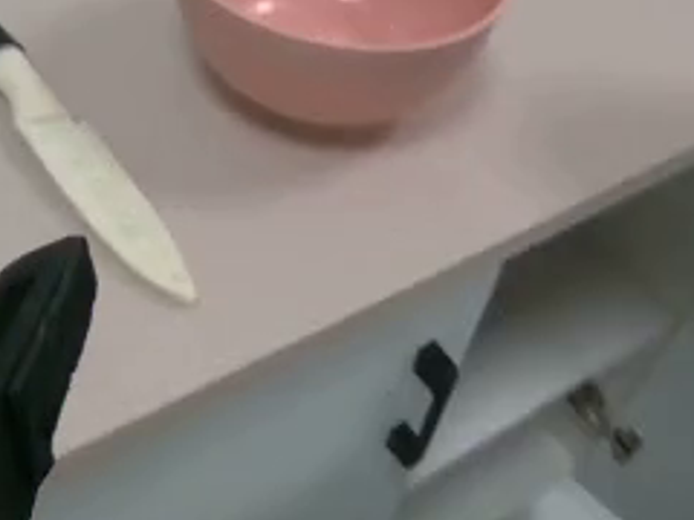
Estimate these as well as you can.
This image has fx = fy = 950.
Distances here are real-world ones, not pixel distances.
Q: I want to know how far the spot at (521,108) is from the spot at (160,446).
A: 0.232 m
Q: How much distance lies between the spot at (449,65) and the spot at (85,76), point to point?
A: 0.161 m
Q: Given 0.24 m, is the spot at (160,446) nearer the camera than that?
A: no
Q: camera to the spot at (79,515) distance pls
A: 0.361 m
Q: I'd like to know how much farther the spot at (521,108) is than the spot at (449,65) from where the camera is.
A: 0.082 m
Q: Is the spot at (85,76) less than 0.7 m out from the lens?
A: yes
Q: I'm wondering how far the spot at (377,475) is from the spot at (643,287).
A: 0.419 m
